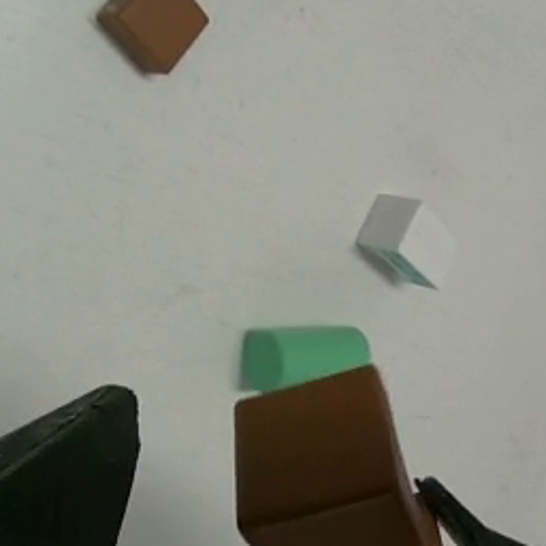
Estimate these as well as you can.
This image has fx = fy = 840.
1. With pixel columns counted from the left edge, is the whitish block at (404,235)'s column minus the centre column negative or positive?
positive
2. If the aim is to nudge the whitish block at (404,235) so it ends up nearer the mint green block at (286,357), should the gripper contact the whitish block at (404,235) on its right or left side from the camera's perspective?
right
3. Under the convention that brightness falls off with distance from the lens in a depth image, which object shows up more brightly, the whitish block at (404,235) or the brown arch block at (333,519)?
the brown arch block
